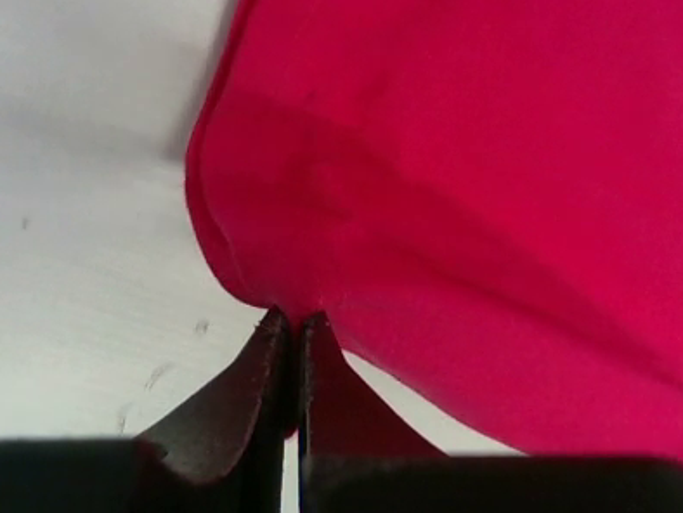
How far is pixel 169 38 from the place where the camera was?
162 mm

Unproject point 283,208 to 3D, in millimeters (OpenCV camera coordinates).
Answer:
(-17, -14, 191)

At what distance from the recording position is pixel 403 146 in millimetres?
194

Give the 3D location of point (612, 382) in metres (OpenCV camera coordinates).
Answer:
(0.107, 0.049, 0.268)

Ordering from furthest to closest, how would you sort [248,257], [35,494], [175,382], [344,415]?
[175,382]
[248,257]
[344,415]
[35,494]

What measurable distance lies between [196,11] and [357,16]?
0.041 meters

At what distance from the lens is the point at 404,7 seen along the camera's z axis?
176mm

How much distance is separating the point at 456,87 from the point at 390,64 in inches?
0.86

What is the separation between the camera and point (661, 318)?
26.1 cm

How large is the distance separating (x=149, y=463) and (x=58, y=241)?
15.6 cm

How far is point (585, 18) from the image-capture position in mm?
194

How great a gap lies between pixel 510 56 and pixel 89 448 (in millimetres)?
183

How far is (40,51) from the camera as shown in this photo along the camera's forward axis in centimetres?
15.4

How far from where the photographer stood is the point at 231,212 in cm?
18.7

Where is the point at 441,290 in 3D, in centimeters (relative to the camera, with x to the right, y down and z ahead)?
(3.2, 1.1, 22.1)

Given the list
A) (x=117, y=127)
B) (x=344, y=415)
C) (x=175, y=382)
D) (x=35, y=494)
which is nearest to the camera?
(x=35, y=494)

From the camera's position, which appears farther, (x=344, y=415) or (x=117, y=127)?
(x=117, y=127)

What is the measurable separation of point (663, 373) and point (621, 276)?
0.192 ft

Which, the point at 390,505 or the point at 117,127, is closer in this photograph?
the point at 390,505

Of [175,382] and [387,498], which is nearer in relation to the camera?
[387,498]

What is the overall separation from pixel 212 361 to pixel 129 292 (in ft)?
0.125

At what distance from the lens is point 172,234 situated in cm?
19.0

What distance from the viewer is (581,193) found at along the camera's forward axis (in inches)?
8.81
